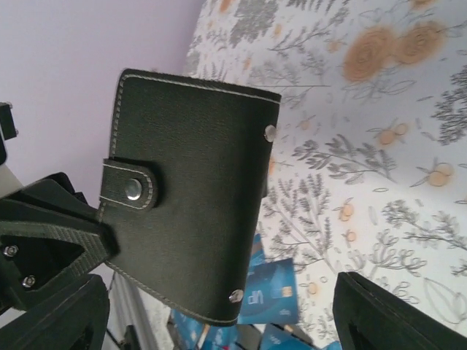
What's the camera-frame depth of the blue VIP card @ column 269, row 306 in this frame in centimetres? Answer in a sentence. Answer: The camera's distance to the blue VIP card @ column 269, row 306 comes out to 28.7cm.
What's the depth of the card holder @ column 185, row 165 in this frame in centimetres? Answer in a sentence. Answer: The camera's distance to the card holder @ column 185, row 165 comes out to 14.1cm.
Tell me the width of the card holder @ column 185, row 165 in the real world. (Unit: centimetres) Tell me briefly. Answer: In reality, the card holder @ column 185, row 165 is 7.7cm wide.
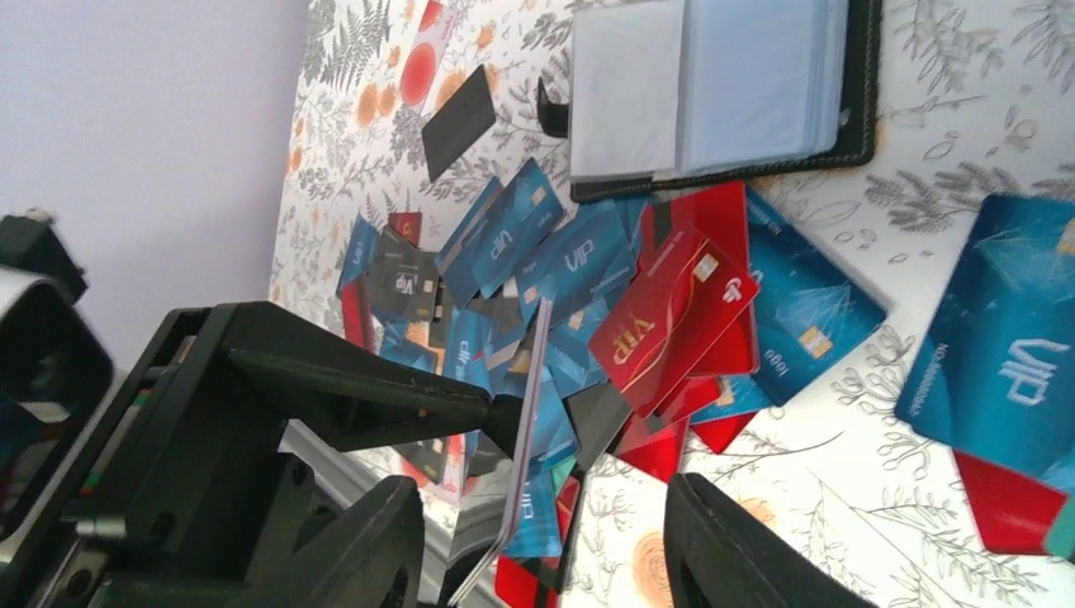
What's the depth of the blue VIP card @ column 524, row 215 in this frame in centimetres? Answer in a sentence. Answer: The camera's distance to the blue VIP card @ column 524, row 215 comes out to 35.3cm.
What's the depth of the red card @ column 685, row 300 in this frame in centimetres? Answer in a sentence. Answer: The camera's distance to the red card @ column 685, row 300 comes out to 25.6cm.
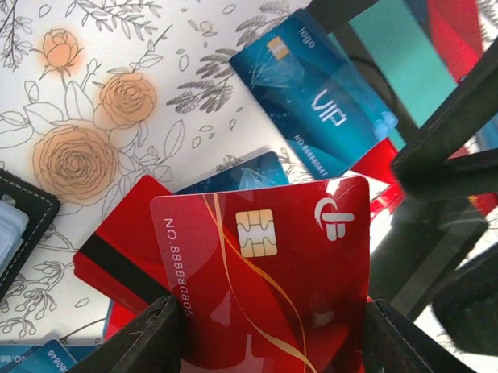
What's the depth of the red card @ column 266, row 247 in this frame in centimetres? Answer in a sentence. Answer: The camera's distance to the red card @ column 266, row 247 comes out to 8.0cm.
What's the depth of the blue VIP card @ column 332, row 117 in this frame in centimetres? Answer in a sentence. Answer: The camera's distance to the blue VIP card @ column 332, row 117 comes out to 19.4cm.
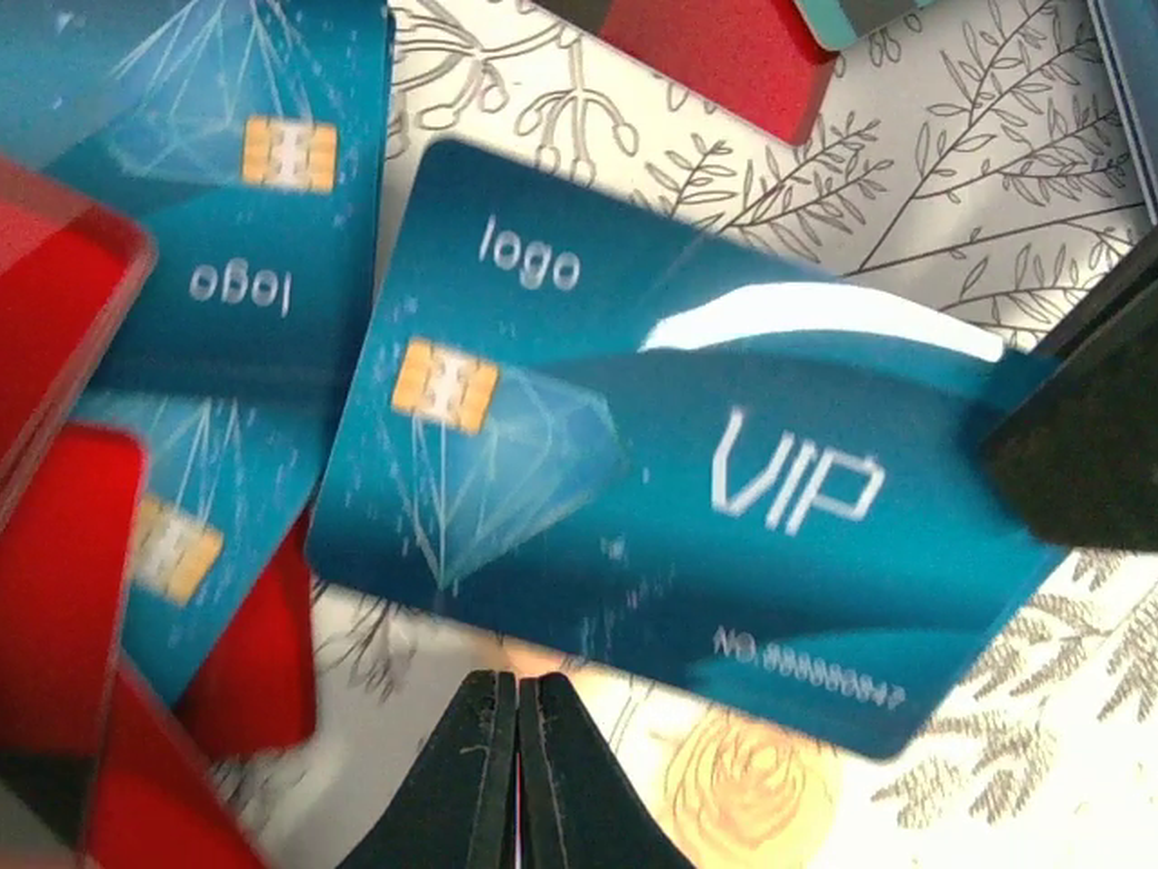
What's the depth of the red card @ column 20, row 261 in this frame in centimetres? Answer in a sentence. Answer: The camera's distance to the red card @ column 20, row 261 comes out to 8.5cm.
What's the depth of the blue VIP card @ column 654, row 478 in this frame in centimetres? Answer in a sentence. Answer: The camera's distance to the blue VIP card @ column 654, row 478 comes out to 9.4cm.
